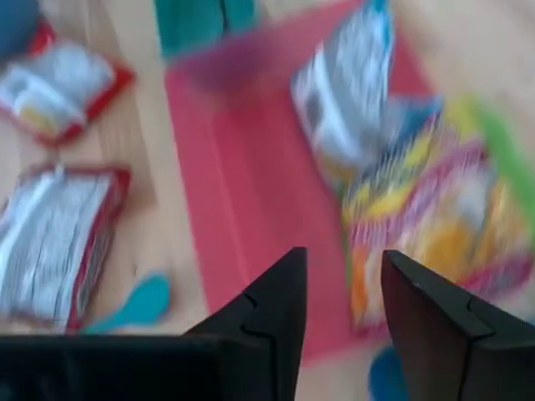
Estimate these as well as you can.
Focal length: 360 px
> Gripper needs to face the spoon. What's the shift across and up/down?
Adjust 5.7 inches to the left and 4.9 inches down.
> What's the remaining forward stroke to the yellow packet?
3.6 inches forward.
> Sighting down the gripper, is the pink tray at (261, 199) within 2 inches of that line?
no
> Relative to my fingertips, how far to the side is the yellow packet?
Approximately 2.1 inches to the right.
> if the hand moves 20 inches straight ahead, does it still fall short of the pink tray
no
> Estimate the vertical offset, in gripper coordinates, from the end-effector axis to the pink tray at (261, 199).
In the tool frame, the vertical correction needed to align with the pink tray at (261, 199) is 2.1 inches down.
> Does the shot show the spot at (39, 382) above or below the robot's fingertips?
In the shot, the spot at (39, 382) is below the robot's fingertips.
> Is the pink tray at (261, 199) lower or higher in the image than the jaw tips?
The pink tray at (261, 199) is higher in the image.
